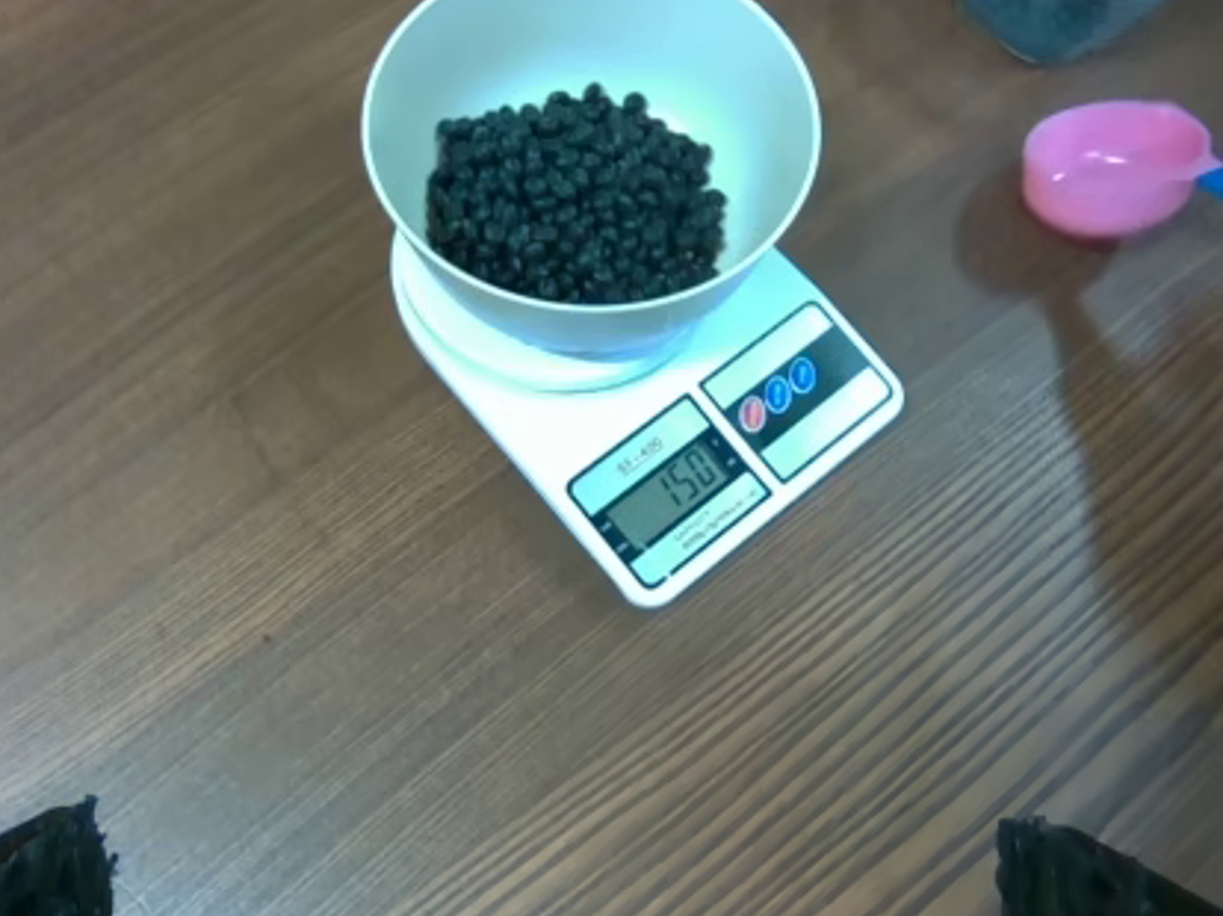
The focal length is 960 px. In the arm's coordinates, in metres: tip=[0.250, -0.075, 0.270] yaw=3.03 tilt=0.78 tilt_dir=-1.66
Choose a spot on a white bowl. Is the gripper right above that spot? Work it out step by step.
White bowl: at (491, 48)
Spot straight below the gripper: (585, 854)
Gap right in the image: about -0.041 m
Gap up in the image: about 0.312 m
Image right, in the arm's axes = (cos(yaw), sin(yaw)) = (cos(3.03), sin(3.03)) = (-0.994, 0.111)
Image up, in the arm's axes = (-sin(yaw), cos(yaw)) = (-0.111, -0.994)
Move = gap right * image right + gap up * image up = -0.041 * (-0.994, 0.111) + 0.312 * (-0.111, -0.994) = (0.006, -0.315) m
Goal = tip + move = (0.250, -0.075) + (0.006, -0.315) = (0.256, -0.390) m
Length of the move = sqrt(0.006^2 + (-0.315)^2) = 0.315 m
Lined up (within 0.02 m)? 0.315 >= 0.02, so no
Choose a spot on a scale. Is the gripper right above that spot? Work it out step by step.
Scale: at (669, 444)
Spot straight below the gripper: (585, 854)
Gap right in the image: about 0.033 m
Gap up in the image: about 0.160 m
Image right, in the arm's axes = (cos(yaw), sin(yaw)) = (cos(3.03), sin(3.03)) = (-0.994, 0.111)
Image up, in the arm's axes = (-sin(yaw), cos(yaw)) = (-0.111, -0.994)
Move = gap right * image right + gap up * image up = 0.033 * (-0.994, 0.111) + 0.160 * (-0.111, -0.994) = (-0.051, -0.155) m
Goal = tip + move = (0.250, -0.075) + (-0.051, -0.155) = (0.199, -0.230) m
Length of the move = sqrt((-0.051)^2 + (-0.155)^2) = 0.163 m
Lined up (within 0.02 m)? 0.163 >= 0.02, so no
